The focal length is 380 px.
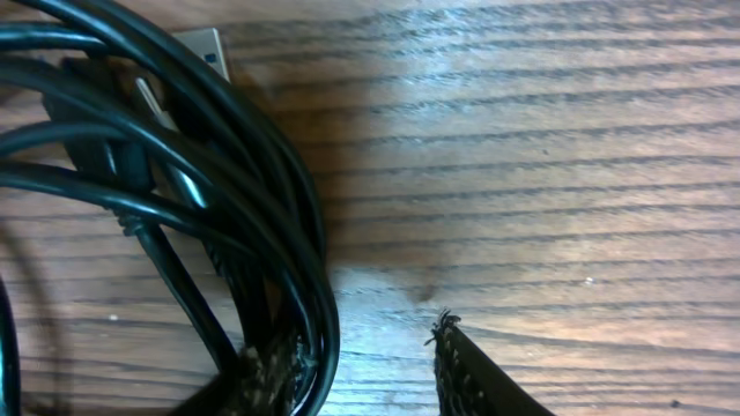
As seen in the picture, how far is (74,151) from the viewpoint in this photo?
0.084m

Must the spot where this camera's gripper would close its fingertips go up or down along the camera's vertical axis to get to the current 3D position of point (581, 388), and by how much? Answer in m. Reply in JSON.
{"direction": "down", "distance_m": 0.025}

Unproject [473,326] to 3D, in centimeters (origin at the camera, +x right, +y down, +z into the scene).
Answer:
(3.1, 3.5, 11.2)

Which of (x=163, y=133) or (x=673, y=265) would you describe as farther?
(x=673, y=265)

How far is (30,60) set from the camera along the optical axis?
0.259 ft

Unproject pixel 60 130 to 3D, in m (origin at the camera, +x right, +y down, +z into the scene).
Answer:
(-0.067, -0.017, 0.080)

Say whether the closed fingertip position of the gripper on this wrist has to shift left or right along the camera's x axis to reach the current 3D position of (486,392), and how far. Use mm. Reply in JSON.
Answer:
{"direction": "right", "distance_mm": 20}

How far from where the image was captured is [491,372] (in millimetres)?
68

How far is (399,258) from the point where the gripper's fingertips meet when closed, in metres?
0.024

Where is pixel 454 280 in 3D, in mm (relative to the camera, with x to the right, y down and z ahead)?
(24, 20, 108)

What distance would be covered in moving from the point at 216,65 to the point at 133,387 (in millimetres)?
94

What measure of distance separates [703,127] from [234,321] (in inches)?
5.53

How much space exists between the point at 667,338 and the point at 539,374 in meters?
0.043

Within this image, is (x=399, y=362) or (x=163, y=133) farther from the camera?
(x=399, y=362)

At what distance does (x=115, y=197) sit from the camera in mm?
82

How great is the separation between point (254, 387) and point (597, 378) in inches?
4.43

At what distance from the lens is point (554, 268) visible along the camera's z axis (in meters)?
0.109

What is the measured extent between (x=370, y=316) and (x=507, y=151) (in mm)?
59

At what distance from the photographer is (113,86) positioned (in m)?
0.082

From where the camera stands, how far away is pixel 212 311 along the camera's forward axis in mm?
104

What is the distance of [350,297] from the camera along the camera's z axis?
0.106 m

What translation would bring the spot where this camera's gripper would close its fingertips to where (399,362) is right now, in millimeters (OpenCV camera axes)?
(10, 13, 18)

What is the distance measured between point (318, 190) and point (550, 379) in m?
0.096

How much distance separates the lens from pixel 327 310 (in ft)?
0.308

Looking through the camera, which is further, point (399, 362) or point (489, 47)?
point (399, 362)
